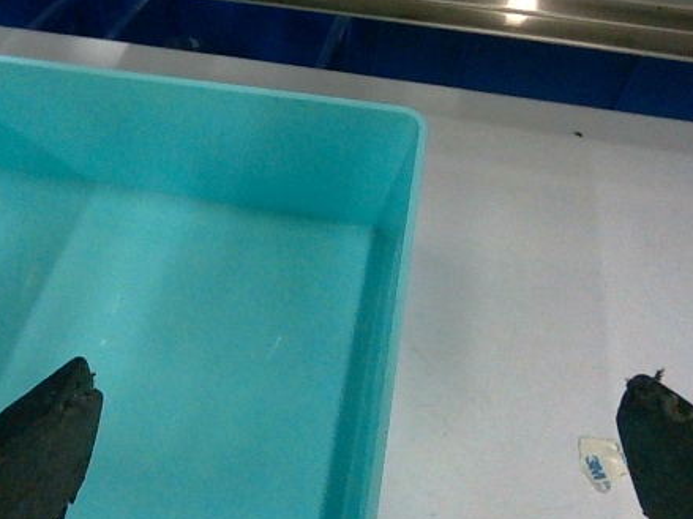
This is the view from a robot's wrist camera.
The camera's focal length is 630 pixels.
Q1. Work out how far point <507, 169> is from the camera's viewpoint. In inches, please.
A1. 17.6 in

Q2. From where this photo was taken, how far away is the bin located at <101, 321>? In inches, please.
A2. 14.3 in

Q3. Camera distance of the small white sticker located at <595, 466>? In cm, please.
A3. 33.3 cm

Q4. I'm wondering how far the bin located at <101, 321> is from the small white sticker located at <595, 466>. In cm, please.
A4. 27.9 cm

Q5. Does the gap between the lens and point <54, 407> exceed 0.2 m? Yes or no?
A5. no

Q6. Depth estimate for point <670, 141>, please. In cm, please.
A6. 47.0 cm

